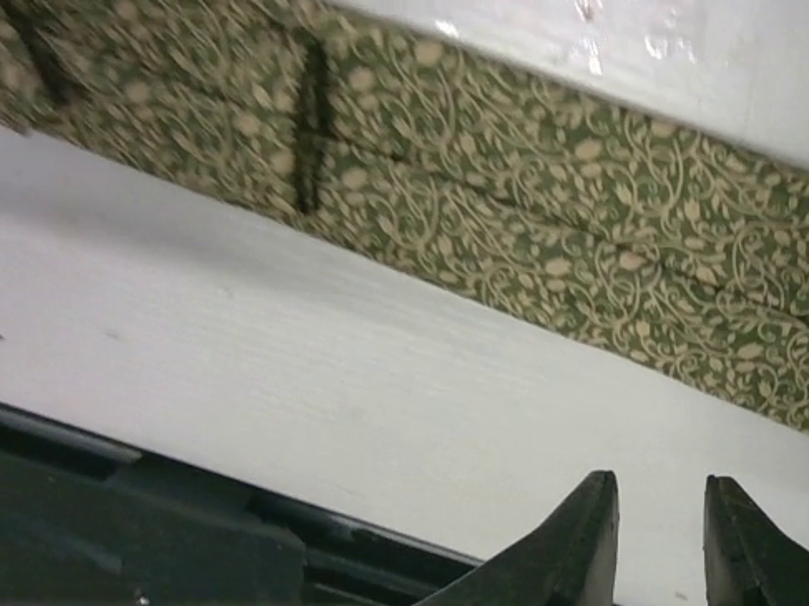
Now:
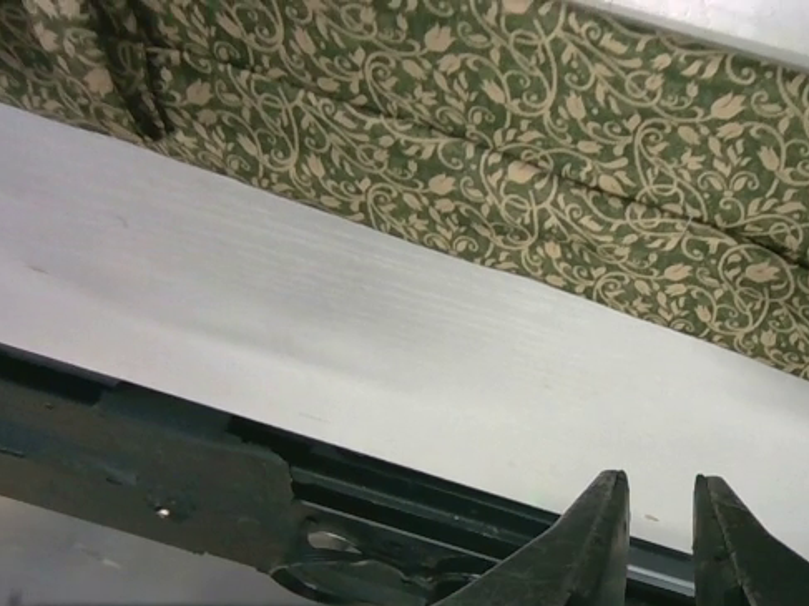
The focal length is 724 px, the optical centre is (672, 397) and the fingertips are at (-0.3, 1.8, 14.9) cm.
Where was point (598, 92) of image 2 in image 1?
[714, 200]
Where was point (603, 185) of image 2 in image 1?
[700, 275]
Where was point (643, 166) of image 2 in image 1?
[738, 261]
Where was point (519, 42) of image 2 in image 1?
[657, 158]
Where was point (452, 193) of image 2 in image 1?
[566, 275]
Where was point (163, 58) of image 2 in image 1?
[333, 149]
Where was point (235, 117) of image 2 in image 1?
[382, 201]
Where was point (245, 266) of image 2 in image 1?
[336, 337]
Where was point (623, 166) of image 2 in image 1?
[721, 260]
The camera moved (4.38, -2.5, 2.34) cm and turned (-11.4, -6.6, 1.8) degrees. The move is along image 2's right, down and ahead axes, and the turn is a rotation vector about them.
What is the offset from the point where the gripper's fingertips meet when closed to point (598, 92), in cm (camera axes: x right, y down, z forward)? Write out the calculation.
Match in image 1: (714, 200)
Lens distortion: small
With the camera's turn undone = (714, 200) rotated by (11.4, 6.6, -1.8) degrees = (796, 27)
Disparity in x = 796 - 598 = 198 px
Pixels from centre = 796 - 672 = 124 px
Depth = (focal length · move right - pixels from centre · move ahead) / disparity = (724 · 4.38 - 124 · 2.34) / 198 = (3171.12 - 290.16) / 198 = 2880.96 / 198 = 14.6 cm
Right of the camera = (x - centre x) · depth / focal length = (598 - 672) · 14.6 / 724 = -1.5 cm
Down from the camera = (y - centre y) · depth / focal length = (92 - 397) · 14.6 / 724 = -6.2 cm
Offset = (right, down, depth) - fingertips = (-1.5, -6.2, 14.6) - (-0.3, 1.8, 14.9) = (-1.2, -8.0, -0.3) cm
If I closed now, would that point be between the fingertips? no
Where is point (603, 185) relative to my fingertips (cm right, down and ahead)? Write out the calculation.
Match in image 1: (700, 275)
Lens distortion: small
With the camera's turn undone = (700, 275) rotated by (11.4, 6.6, -1.8) degrees = (782, 115)
Disparity in x = 782 - 603 = 179 px
Pixels from centre = 782 - 672 = 110 px
Depth = (focal length · move right - pixels from centre · move ahead) / disparity = (724 · 4.38 - 110 · 2.34) / 179 = (3171.12 - 257.4) / 179 = 2913.72 / 179 = 16.3 cm
Right of the camera = (x - centre x) · depth / focal length = (603 - 672) · 16.3 / 724 = -1.6 cm
Down from the camera = (y - centre y) · depth / focal length = (185 - 397) · 16.3 / 724 = -4.8 cm
Offset = (right, down, depth) - fingertips = (-1.6, -4.8, 16.3) - (-0.3, 1.8, 14.9) = (-1.3, -6.6, 1.4) cm
If I closed now, would that point be between the fingertips? no
